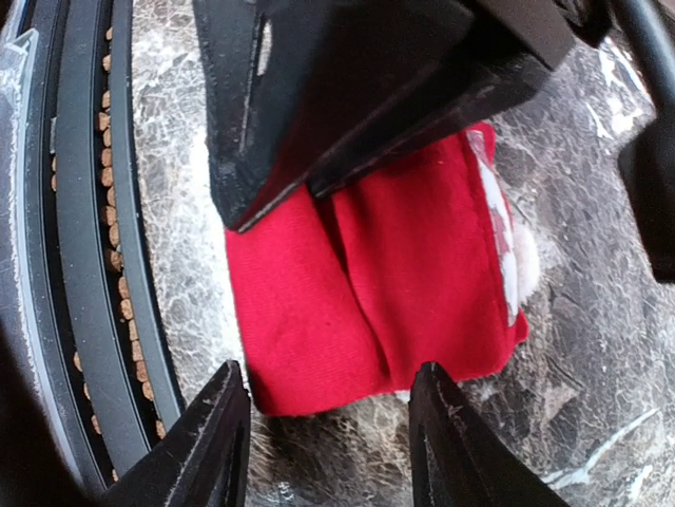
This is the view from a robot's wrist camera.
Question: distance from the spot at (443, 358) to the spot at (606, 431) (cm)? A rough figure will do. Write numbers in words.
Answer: Nine centimetres

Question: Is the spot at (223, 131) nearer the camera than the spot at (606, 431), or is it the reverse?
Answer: The spot at (223, 131)

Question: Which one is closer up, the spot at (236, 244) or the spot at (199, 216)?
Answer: The spot at (236, 244)

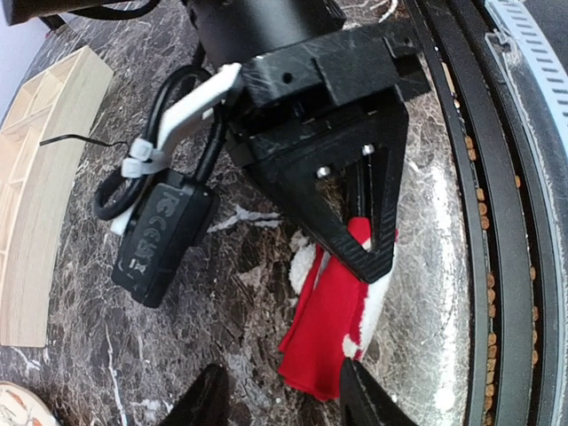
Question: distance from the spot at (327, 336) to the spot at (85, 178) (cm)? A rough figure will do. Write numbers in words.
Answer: Twenty-six centimetres

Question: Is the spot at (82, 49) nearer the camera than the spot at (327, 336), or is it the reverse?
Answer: The spot at (327, 336)

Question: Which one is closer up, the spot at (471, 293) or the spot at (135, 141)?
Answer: The spot at (135, 141)

